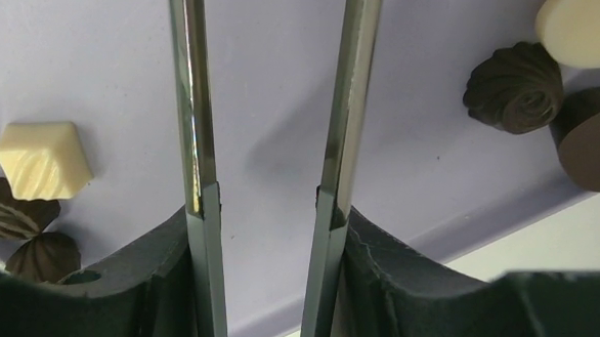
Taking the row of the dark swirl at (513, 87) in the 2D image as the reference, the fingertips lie below it.
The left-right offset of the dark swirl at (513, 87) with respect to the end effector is 75 mm to the right.
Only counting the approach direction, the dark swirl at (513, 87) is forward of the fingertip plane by 16 mm.
